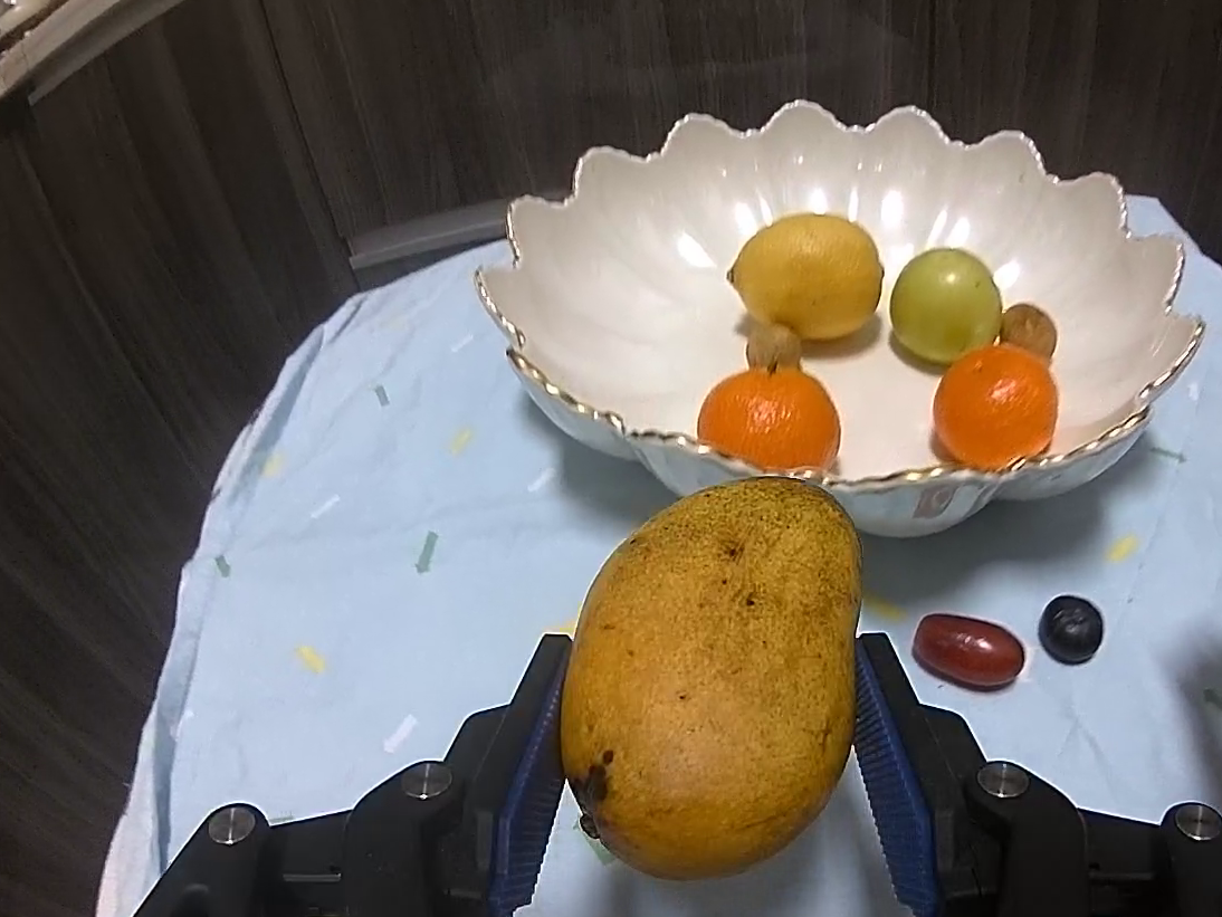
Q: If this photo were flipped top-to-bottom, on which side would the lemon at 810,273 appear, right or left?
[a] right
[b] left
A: a
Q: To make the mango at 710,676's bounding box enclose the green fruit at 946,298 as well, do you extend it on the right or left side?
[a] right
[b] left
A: a
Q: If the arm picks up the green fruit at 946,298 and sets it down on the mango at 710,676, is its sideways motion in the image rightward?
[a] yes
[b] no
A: b
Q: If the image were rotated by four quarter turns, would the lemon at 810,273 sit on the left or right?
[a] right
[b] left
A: a
